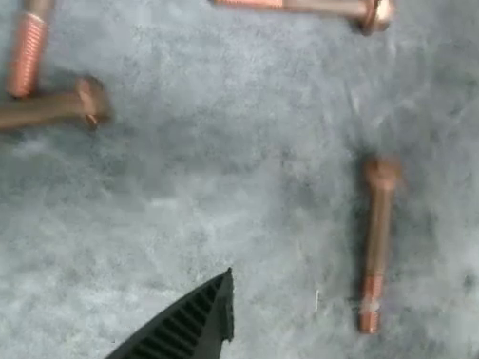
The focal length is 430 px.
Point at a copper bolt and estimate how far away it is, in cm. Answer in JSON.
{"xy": [374, 242], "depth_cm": 18.6}
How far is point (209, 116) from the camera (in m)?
0.177
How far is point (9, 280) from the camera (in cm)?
16.4
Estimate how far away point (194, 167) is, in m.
0.176
